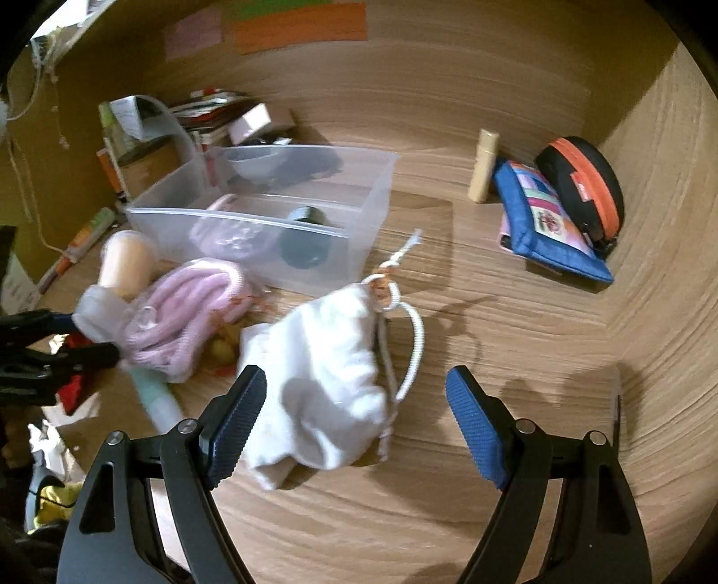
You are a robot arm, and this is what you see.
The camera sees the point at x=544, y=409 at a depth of 15 cm.
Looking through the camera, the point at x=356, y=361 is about 13 cm away.
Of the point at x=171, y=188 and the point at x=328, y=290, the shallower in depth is the point at x=328, y=290.
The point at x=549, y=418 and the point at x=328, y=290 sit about 19 cm from each other.
